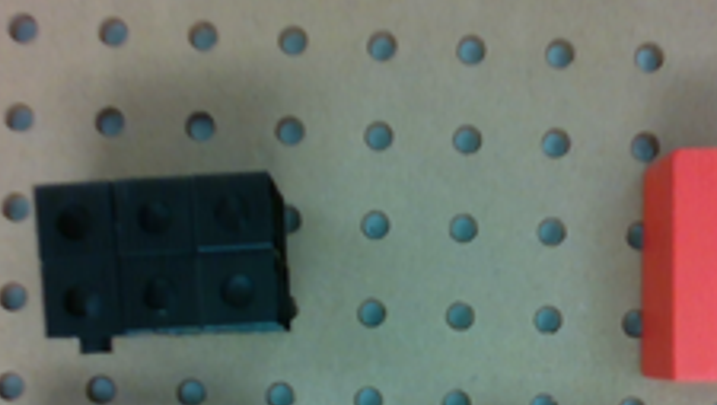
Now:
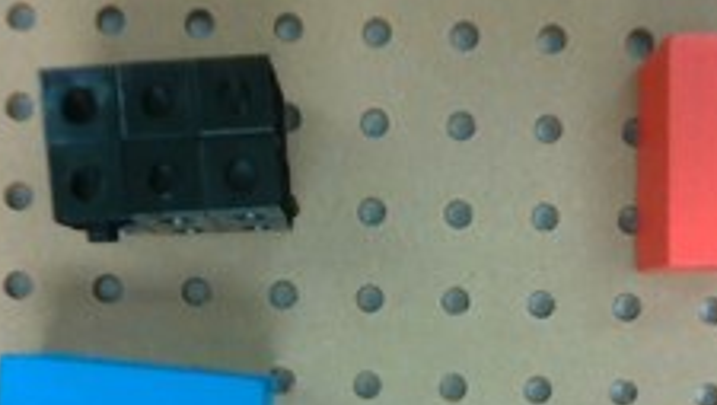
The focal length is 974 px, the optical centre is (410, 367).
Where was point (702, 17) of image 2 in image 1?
[708, 120]
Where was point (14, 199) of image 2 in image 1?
[8, 299]
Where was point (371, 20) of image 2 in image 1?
[373, 124]
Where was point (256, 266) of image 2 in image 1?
[253, 368]
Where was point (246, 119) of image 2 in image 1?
[244, 232]
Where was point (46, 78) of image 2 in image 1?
[40, 193]
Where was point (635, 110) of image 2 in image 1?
[640, 213]
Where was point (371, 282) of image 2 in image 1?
[370, 384]
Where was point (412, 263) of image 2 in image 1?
[412, 365]
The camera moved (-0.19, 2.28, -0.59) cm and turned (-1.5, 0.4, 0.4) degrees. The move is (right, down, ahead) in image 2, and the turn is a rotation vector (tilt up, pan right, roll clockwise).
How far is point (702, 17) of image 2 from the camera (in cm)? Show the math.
Same point in image 1: (708, 120)
Lens distortion: small
Corrected for the turn = (708, 120) rotated by (1.5, -0.4, -0.4) degrees = (701, 91)
Disparity in y = 91 - 17 = 74 px
Pixels from centre = 91 - 367 = -276 px
Depth = (focal length · move down - pixels from centre · move ahead) / disparity = (974 · 2.28 - (-276) · (-0.59)) / 74 = (2220.72 - 162.84) / 74 = 2057.88 / 74 = 27.8 cm
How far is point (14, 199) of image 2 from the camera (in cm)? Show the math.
Same point in image 1: (8, 299)
Lens distortion: small
Corrected for the turn = (8, 299) rotated by (1.5, -0.4, -0.4) degrees = (-1, 276)
Disparity in y = 276 - 199 = 77 px
Pixels from centre = 276 - 367 = -91 px
Depth = (focal length · move down - pixels from centre · move ahead) / disparity = (974 · 2.28 - (-91) · (-0.59)) / 77 = (2220.72 - 53.69) / 77 = 2167.03 / 77 = 28.1 cm
